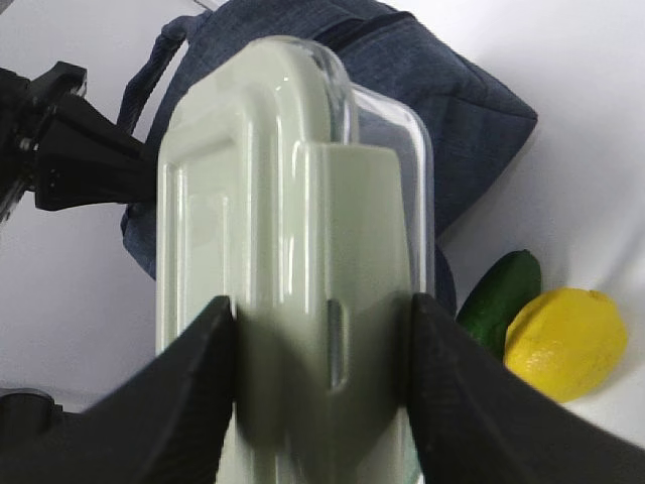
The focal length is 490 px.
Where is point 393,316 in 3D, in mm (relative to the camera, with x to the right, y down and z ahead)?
(15, 20, 105)

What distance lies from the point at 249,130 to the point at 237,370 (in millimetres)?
52

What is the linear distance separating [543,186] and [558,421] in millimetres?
307

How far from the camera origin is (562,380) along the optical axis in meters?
0.26

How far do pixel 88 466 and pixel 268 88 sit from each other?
7.9 cm

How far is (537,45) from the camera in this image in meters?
0.39

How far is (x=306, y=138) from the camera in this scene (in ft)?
0.32

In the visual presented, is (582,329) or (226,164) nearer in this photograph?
(226,164)

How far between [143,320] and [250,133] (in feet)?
3.21

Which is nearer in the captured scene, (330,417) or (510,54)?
(330,417)

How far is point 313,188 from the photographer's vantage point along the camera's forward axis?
0.313 ft

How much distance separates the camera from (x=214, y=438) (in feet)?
0.30

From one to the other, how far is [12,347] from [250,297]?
1.00 m

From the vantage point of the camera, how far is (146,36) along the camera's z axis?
786 mm

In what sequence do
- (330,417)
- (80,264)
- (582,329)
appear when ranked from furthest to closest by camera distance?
1. (80,264)
2. (582,329)
3. (330,417)

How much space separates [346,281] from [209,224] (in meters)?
0.05

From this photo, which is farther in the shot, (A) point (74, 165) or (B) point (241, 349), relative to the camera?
(A) point (74, 165)

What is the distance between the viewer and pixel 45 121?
0.28 m

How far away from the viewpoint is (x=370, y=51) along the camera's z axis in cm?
28.1

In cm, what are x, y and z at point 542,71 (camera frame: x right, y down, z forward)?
(16.5, -11.5, 37.7)

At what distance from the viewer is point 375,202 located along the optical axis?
10.2cm

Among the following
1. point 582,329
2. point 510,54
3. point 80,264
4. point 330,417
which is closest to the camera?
point 330,417

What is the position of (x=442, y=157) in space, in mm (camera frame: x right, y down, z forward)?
(70, -39, 295)
